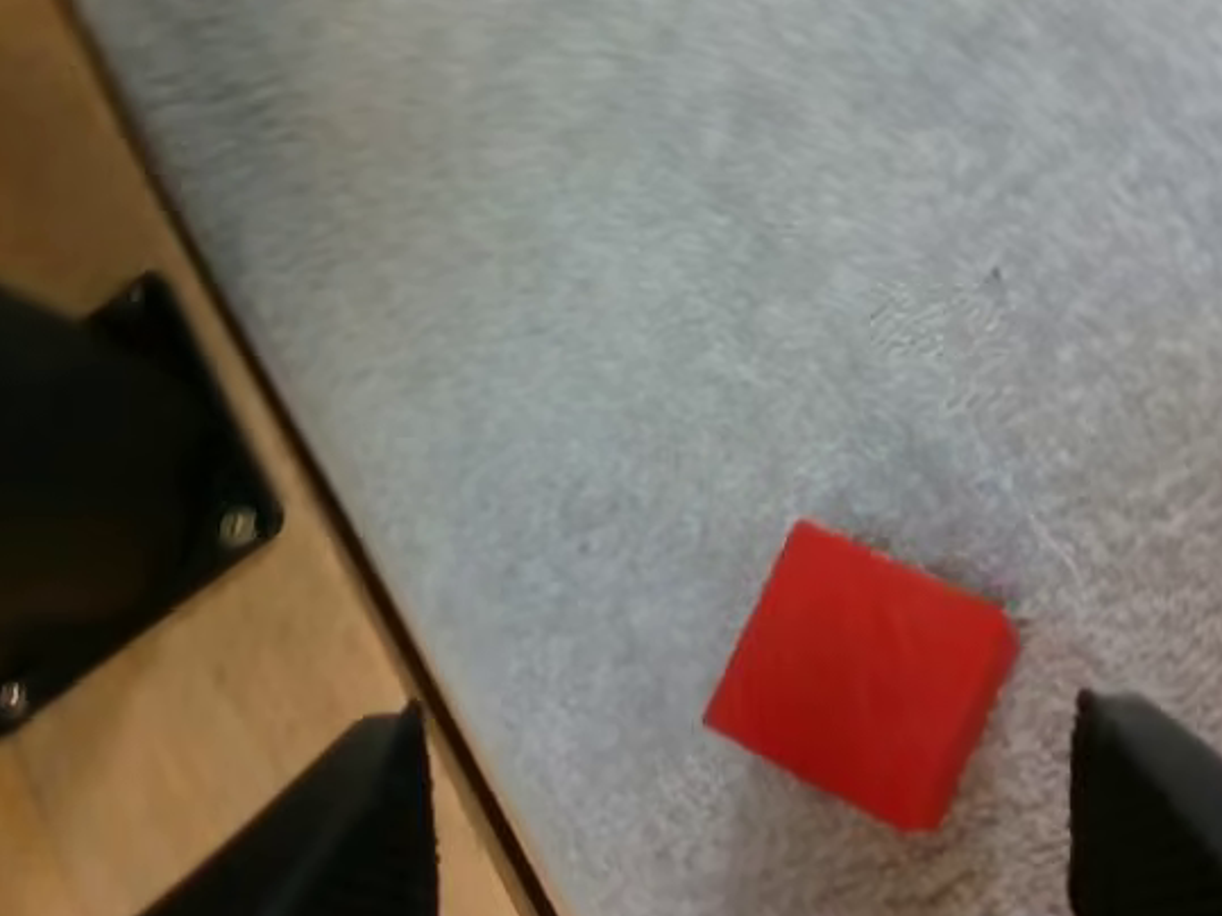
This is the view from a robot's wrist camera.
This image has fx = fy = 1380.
depth from camera for the red cube
I need it in mm. Answer in a sentence.
=> In camera coordinates, the red cube has a depth of 225 millimetres.
How wide is the red cube where the fingers would close on it, in mm? Answer in a sentence.
=> The width of the red cube is 42 millimetres.
Work out which of the wooden table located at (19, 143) and the white mat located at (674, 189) is closer to the camera. Answer in a sentence.
=> Comparing how far the wooden table and the white mat are from the camera, the nearer is the white mat.
